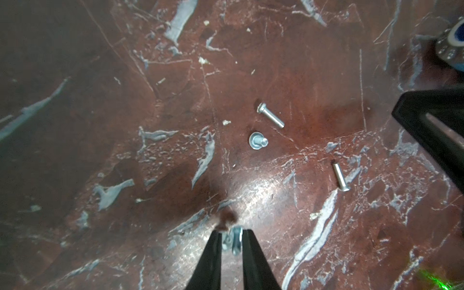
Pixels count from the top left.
1. What movement along the gripper's own three axes takes its tips to the small silvery metal screw at (235, 240)?
a. right 0.1 inches / down 1.1 inches / forward 0.6 inches
b. right 0.1 inches / up 1.1 inches / forward 0.6 inches
a
